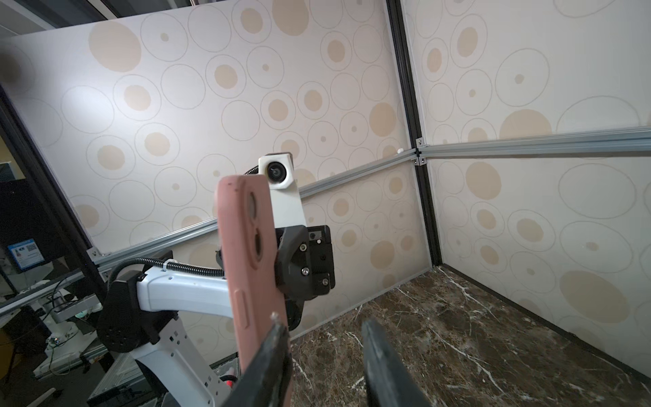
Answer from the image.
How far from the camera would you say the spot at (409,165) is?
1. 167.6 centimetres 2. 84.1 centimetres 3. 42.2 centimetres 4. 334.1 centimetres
2.
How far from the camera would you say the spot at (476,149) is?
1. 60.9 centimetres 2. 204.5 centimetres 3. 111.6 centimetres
1.
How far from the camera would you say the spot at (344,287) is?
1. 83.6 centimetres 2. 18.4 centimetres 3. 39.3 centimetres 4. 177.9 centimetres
1.
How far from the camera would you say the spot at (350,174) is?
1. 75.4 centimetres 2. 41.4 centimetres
1.
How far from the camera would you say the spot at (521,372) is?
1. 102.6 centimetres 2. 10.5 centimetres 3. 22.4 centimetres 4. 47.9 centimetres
4.
